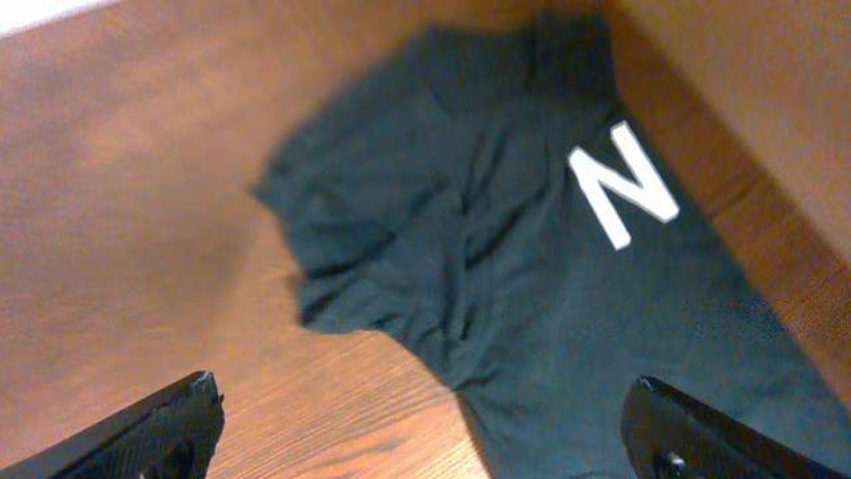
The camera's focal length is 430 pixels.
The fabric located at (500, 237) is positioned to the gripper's right.
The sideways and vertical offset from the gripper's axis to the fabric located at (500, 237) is 0.06 meters right and 0.06 meters down.
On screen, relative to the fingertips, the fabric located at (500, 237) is higher.
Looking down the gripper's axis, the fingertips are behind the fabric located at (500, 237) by 0.22 meters.
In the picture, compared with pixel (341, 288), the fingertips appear lower.
